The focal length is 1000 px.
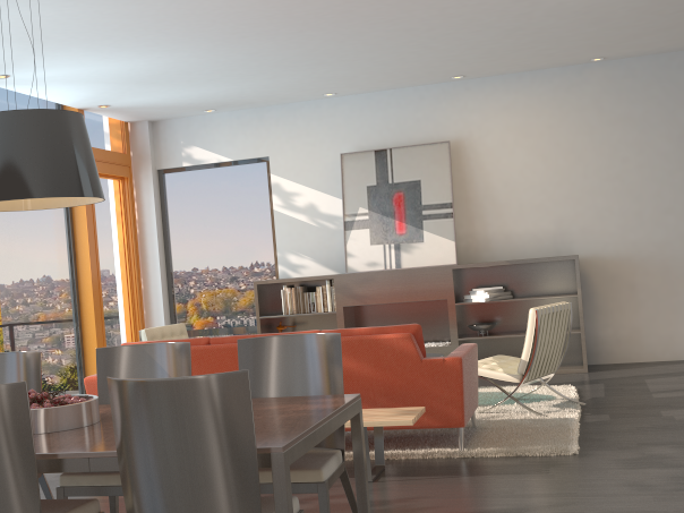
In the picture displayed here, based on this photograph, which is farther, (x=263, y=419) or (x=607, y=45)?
(x=607, y=45)

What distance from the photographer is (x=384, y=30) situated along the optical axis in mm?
8289

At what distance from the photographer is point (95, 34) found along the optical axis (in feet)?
24.6

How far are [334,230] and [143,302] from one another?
97.3 inches

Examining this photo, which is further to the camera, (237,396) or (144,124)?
(144,124)

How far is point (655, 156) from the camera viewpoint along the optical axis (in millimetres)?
10605

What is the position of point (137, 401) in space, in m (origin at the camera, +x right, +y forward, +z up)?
(-0.62, 2.99, -0.44)

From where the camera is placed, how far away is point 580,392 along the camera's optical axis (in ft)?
28.8

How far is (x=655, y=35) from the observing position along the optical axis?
31.6 ft

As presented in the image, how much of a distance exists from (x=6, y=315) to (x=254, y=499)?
675 cm

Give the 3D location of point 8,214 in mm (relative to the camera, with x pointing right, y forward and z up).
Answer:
(-3167, 9345, 400)

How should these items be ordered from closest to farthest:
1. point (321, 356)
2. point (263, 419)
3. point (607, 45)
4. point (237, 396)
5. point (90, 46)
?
point (237, 396) < point (263, 419) < point (321, 356) < point (90, 46) < point (607, 45)

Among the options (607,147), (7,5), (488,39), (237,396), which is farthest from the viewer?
(607,147)

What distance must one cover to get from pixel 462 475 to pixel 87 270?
19.3ft

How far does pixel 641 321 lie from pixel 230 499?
8366 mm

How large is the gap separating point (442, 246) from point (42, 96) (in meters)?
4.38

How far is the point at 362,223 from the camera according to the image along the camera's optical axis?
1101cm

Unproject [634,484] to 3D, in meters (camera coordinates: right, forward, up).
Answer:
(1.51, 5.32, -1.18)

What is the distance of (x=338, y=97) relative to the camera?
11.3 m

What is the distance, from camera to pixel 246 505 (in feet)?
9.95

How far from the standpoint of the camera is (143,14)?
705 centimetres

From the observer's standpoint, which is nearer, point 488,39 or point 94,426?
point 94,426

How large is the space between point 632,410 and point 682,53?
450 centimetres
